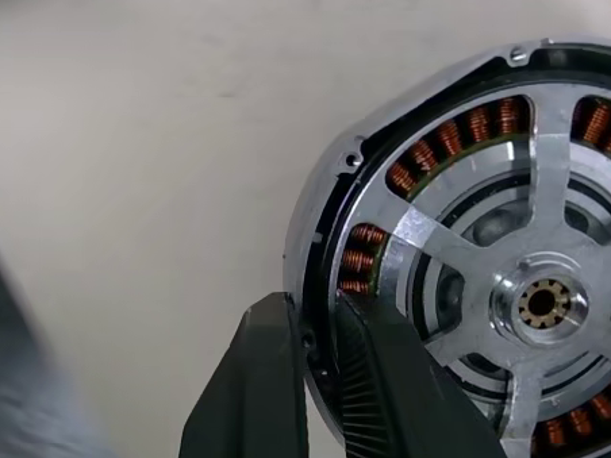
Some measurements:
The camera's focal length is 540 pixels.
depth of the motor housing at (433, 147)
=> 9.7 cm
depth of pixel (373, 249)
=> 9.7 cm
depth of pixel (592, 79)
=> 9.4 cm
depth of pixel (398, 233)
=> 9.5 cm
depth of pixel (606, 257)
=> 9.6 cm
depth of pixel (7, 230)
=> 14.0 cm
